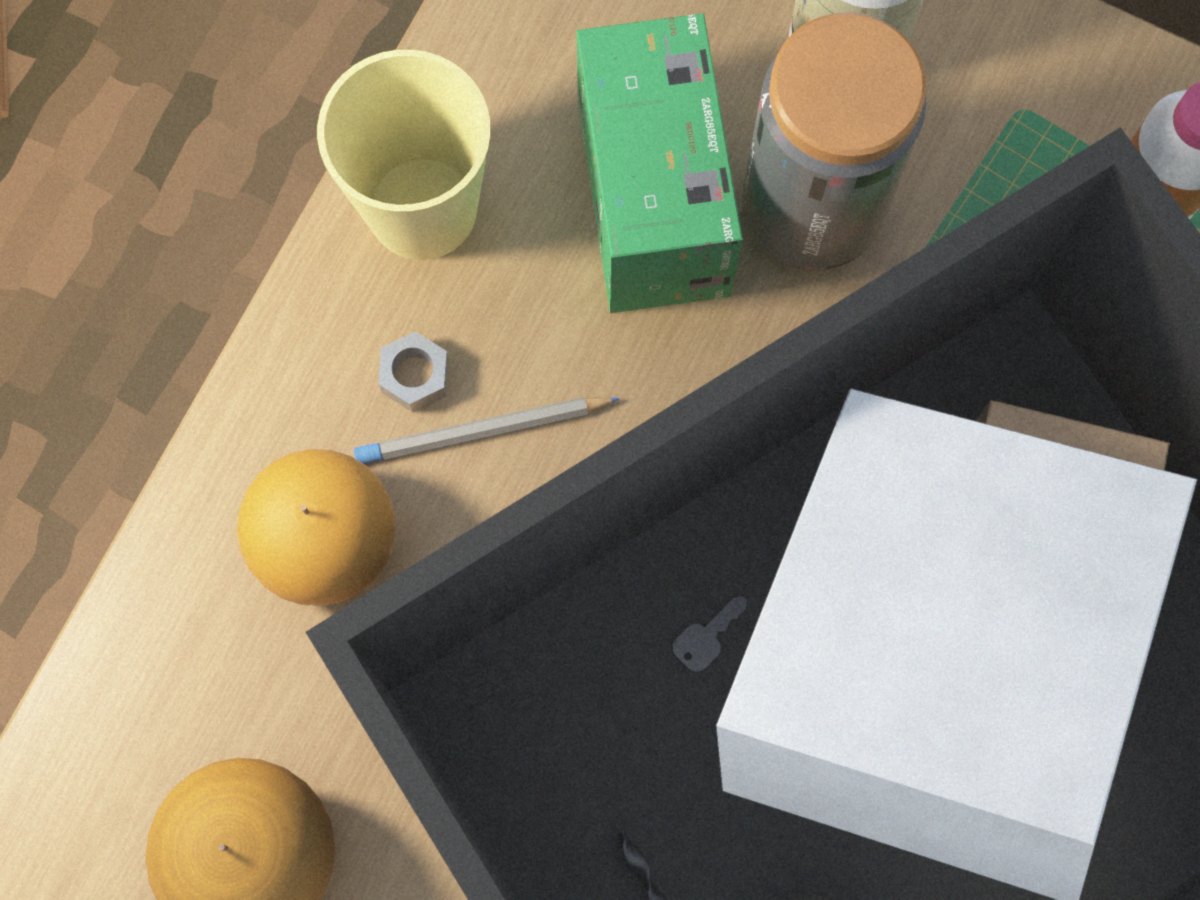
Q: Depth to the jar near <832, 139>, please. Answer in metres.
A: 0.873 m
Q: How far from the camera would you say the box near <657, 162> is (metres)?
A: 0.940 m
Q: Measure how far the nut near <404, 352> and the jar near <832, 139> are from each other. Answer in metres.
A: 0.248 m
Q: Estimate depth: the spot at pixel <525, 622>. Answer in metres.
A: 0.973 m
